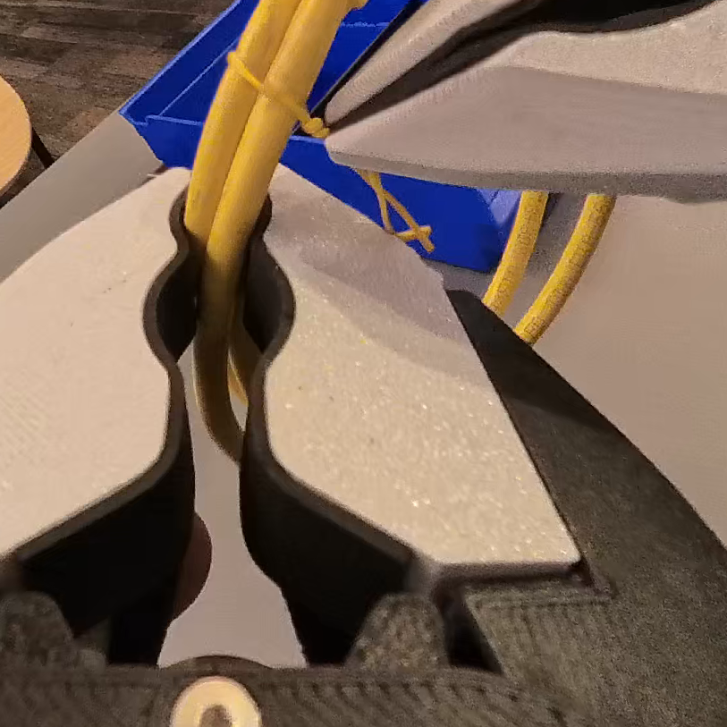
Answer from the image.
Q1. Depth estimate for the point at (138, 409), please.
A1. approximately 7.6 centimeters

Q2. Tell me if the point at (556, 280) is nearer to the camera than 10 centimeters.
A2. no

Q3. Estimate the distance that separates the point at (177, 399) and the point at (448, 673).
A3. approximately 3.7 centimeters

